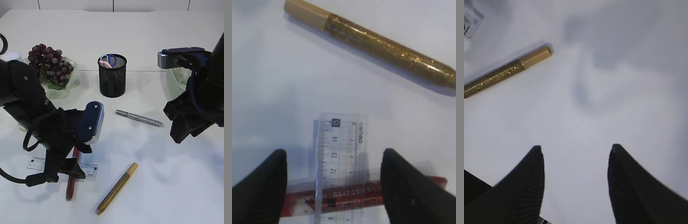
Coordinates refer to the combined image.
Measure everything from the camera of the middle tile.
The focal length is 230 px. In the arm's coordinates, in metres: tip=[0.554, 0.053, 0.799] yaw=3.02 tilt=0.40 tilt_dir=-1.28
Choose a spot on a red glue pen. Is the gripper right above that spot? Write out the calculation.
Red glue pen: pixel (366, 195)
Going straight down, the gripper lands at: (339, 155)
Offset right in the picture ≈ 0.017 m
Offset up in the picture ≈ -0.026 m
Picture right, in the arm's axes = (cos(yaw), sin(yaw)) = (cos(3.02), sin(3.02)) = (-0.993, 0.121)
Picture up, in the arm's axes = (-sin(yaw), cos(yaw)) = (-0.121, -0.993)
Move = offset right × picture right + offset up × picture up = 0.017 × (-0.993, 0.121) + (-0.026) × (-0.121, -0.993) = (-0.014, 0.028) m
Goal = tip + move = (0.554, 0.053) + (-0.014, 0.028) = (0.540, 0.081) m
Length of the move = √((-0.014)² + 0.028²) = 0.031 m
Lined up (within 0.02 m)? 0.031 ≥ 0.02, so no
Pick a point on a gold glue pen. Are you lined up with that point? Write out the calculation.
Gold glue pen: pixel (380, 44)
Going straight down, the gripper lands at: (339, 155)
Offset right in the picture ≈ 0.025 m
Offset up in the picture ≈ 0.071 m
Picture right, in the arm's axes = (cos(yaw), sin(yaw)) = (cos(3.02), sin(3.02)) = (-0.993, 0.121)
Picture up, in the arm's axes = (-sin(yaw), cos(yaw)) = (-0.121, -0.993)
Move = offset right × picture right + offset up × picture up = 0.025 × (-0.993, 0.121) + 0.071 × (-0.121, -0.993) = (-0.033, -0.067) m
Goal = tip + move = (0.554, 0.053) + (-0.033, -0.067) = (0.521, -0.014) m
Length of the move = √((-0.033)² + (-0.067)²) = 0.075 m
Lined up (within 0.02 m)? 0.075 ≥ 0.02, so no
